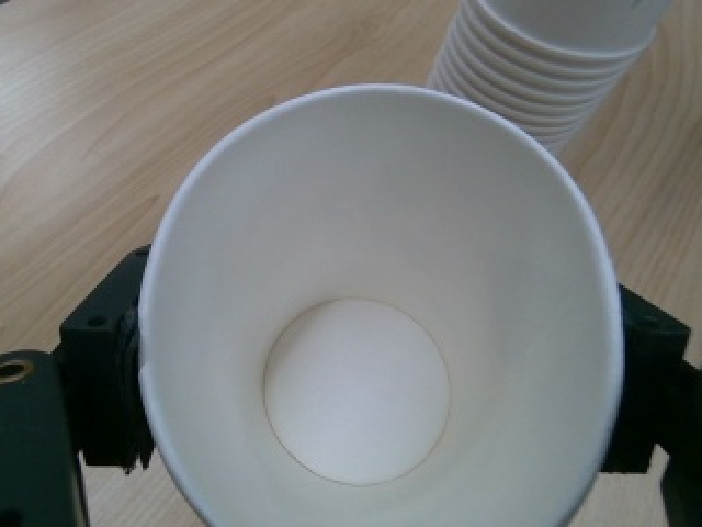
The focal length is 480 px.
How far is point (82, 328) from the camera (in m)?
0.07
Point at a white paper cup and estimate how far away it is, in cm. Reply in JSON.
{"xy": [382, 332], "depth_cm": 12.7}
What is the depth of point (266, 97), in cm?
28.6
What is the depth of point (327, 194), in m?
0.10
